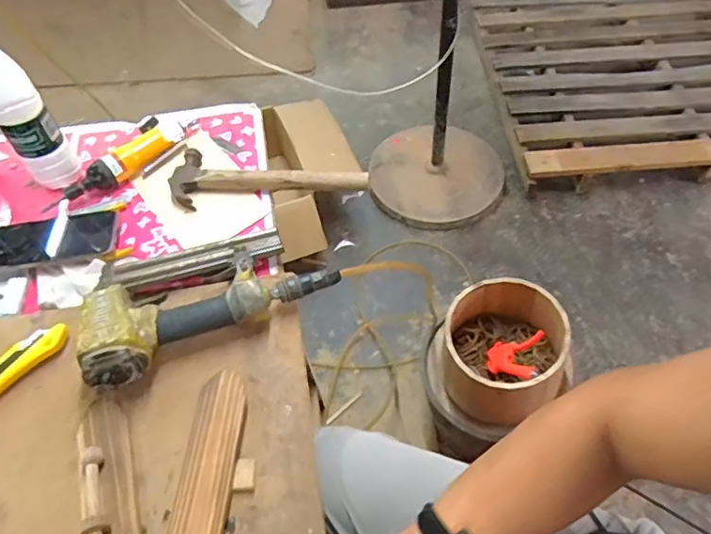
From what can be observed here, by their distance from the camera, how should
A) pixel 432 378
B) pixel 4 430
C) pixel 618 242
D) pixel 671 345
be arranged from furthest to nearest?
1. pixel 618 242
2. pixel 671 345
3. pixel 432 378
4. pixel 4 430

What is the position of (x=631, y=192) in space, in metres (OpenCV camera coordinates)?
(0.750, -0.203, 1.410)

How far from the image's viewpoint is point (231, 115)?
0.836 meters

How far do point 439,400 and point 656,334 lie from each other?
62.1 cm

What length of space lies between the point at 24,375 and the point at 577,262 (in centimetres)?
117.7

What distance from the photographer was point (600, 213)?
1.401 metres

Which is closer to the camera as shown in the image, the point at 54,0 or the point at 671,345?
the point at 671,345

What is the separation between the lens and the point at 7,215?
29.71 inches

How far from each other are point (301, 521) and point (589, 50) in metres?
1.686

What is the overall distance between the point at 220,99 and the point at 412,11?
753mm

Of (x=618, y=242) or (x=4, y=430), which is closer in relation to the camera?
(x=4, y=430)

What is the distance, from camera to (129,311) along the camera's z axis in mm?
590

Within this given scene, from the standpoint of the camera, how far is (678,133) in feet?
4.759

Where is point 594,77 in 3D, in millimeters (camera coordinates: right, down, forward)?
(743, -589, 1626)

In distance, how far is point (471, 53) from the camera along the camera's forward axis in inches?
68.58

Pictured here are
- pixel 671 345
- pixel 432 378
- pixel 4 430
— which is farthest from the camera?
pixel 671 345

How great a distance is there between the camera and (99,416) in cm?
56.6

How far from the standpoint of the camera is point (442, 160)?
4.781 feet

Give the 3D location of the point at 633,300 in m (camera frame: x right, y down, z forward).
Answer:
(0.688, 0.083, 1.285)

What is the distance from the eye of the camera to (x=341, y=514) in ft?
1.802

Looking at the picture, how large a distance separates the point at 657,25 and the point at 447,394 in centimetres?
142.0

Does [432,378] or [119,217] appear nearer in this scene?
[119,217]

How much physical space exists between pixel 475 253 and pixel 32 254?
3.125 ft
